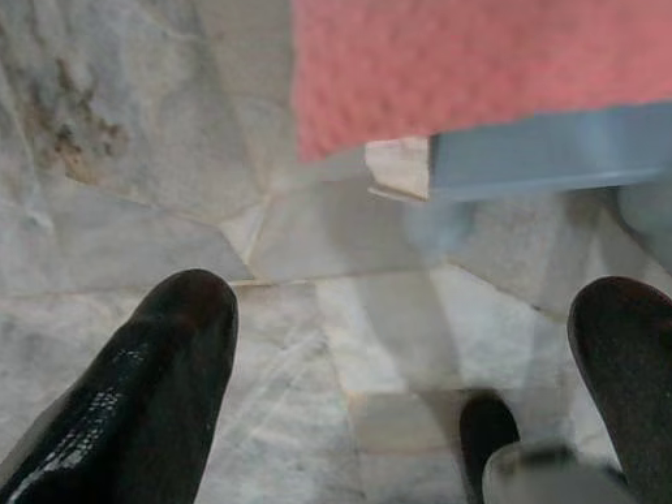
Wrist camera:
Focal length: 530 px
<question>Say the depth of pixel (422, 132). Answer in m. No need to be exact. Digits only.</question>
<answer>0.35</answer>
<question>Say the depth of pixel (176, 223). Answer in m. No need to be exact. Digits only.</question>
<answer>0.76</answer>
<question>Say the depth of pixel (220, 356). Answer in m. No need to be exact. Digits only.</question>
<answer>0.09</answer>
<question>Say the depth of pixel (489, 173). Answer in m. No need to be exact. Digits only.</question>
<answer>0.38</answer>
<question>Say the depth of pixel (667, 166). Answer in m. No need to be exact. Digits only.</question>
<answer>0.35</answer>
<question>Say the depth of pixel (452, 196). Answer in m. No need to be exact. Digits only.</question>
<answer>0.39</answer>
<question>Report the point-to-point distance between pixel (176, 223) and pixel (220, 356). Answer in m. No need to be exact. Digits only.</question>
<answer>0.69</answer>
<question>What's the as-the-crow-flies distance from pixel (452, 196) to pixel (422, 132)? Answer in m. No need to be exact. Digits only.</question>
<answer>0.06</answer>
